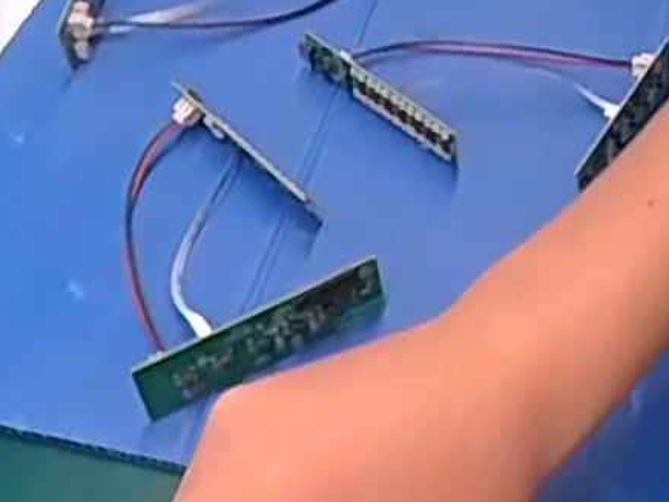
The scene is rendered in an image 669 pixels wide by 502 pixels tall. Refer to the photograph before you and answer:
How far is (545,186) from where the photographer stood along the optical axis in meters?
0.426

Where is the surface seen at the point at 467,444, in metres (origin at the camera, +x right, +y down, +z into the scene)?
(0.030, 0.044, 0.262)

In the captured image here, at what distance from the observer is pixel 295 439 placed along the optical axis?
25.5 centimetres

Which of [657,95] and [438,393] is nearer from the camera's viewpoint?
[438,393]

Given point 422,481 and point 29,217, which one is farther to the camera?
point 29,217

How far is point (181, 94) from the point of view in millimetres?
437

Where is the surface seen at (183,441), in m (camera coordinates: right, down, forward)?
(-0.046, 0.058, 0.361)

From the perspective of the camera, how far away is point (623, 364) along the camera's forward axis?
0.273 metres

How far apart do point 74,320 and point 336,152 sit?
0.375ft

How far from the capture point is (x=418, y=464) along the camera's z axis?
257 mm

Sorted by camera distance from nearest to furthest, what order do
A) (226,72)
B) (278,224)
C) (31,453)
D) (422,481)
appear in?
1. (422,481)
2. (31,453)
3. (278,224)
4. (226,72)

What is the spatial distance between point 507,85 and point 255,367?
156 mm

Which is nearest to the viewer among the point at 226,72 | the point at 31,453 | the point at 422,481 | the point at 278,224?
the point at 422,481

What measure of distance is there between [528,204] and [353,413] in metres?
0.187

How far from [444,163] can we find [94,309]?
5.27 inches

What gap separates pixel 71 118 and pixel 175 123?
0.042 metres

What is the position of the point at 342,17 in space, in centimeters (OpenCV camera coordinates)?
(0.4, -9.8, 49.0)

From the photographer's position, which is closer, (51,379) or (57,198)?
(51,379)

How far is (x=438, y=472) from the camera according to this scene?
25.7cm

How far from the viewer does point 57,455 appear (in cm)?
36.5

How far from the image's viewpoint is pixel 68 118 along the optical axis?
1.481 ft

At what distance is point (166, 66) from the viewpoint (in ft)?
1.510

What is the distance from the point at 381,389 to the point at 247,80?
0.216 metres
